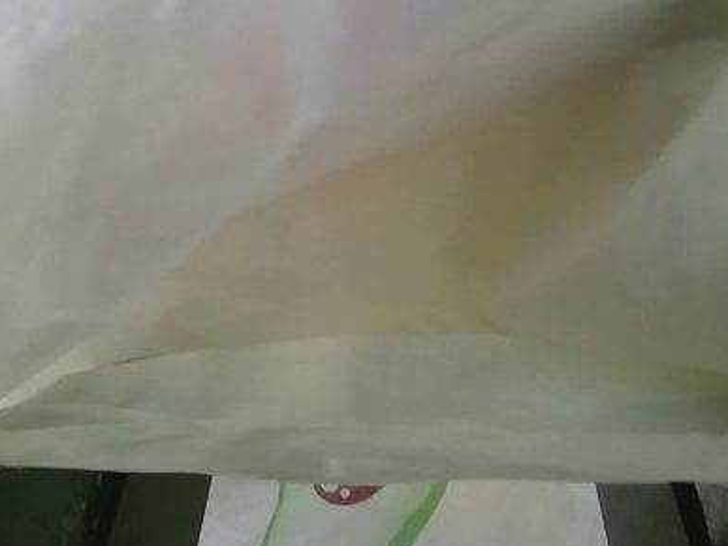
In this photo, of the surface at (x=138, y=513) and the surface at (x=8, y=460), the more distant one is the surface at (x=138, y=513).
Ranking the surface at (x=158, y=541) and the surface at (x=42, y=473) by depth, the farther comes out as the surface at (x=158, y=541).
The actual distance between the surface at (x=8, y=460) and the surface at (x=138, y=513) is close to 3 centimeters.
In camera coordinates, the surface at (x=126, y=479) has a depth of 10 centimeters.
